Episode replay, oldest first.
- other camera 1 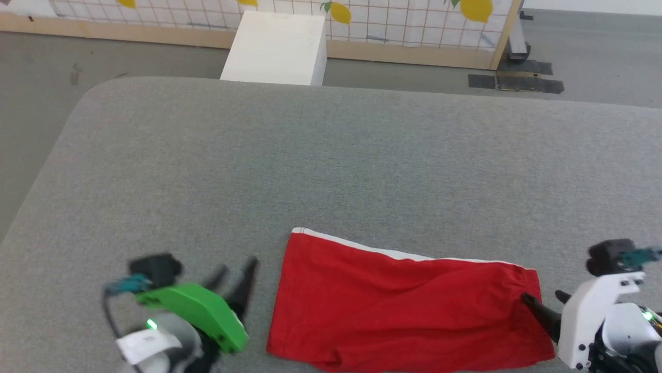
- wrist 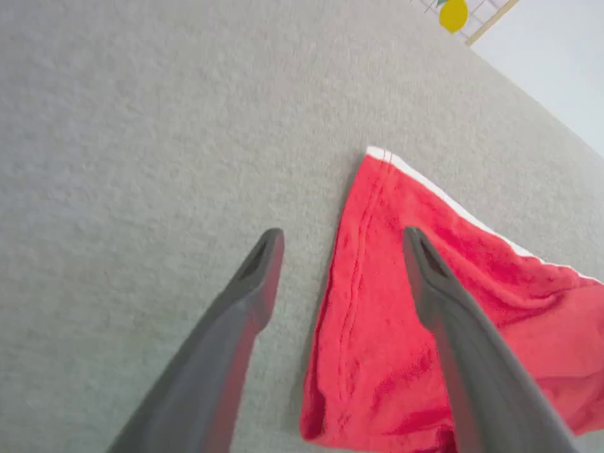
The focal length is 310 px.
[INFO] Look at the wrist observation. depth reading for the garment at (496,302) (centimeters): 21
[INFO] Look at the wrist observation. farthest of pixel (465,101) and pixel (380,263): pixel (465,101)
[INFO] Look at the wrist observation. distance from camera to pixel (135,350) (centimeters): 14
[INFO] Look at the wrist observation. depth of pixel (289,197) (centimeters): 18
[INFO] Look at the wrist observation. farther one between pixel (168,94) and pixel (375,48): pixel (375,48)
